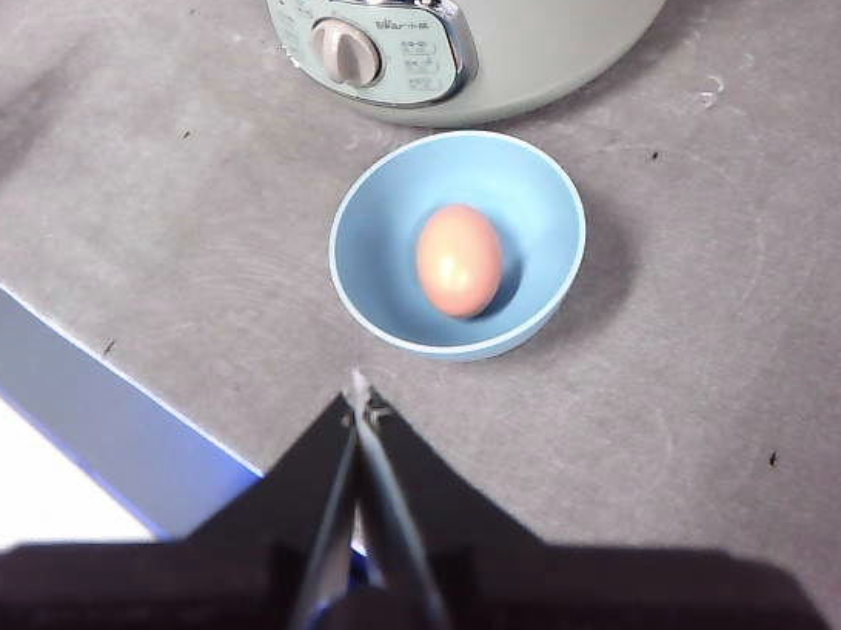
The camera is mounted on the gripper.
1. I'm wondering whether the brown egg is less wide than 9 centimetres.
yes
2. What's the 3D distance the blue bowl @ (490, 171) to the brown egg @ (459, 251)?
Roughly 5.2 centimetres.
